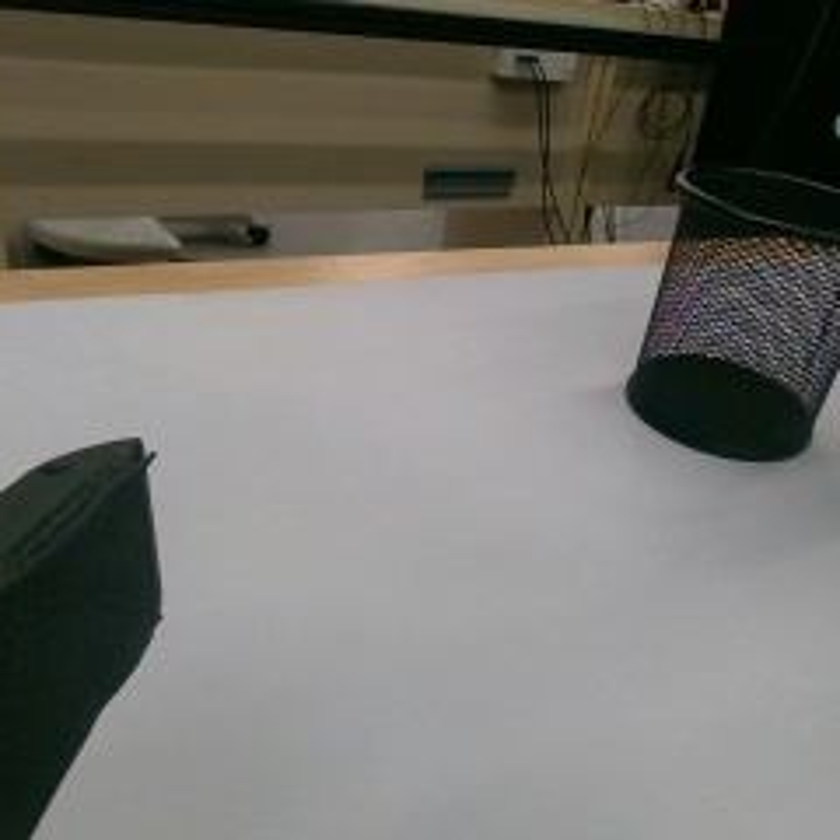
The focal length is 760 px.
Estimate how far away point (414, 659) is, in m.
0.205
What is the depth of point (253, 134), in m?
1.371
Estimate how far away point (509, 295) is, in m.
0.435
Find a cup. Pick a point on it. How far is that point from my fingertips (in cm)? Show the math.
Where the fingertips would meet: at (499, 470), depth ≈ 11.4 cm
Cup: at (782, 243), depth ≈ 26.5 cm
Forward = object depth - fingertip depth = 26.5 - 11.4 = 15.1 cm
Right of the fingertips ≈ 11.2 cm
Down from the fingertips ≈ -7.0 cm
Total distance = √(forward² + right² + down²) = √(15.1² + 11.2² + (-7.0)²) = 20.1 cm
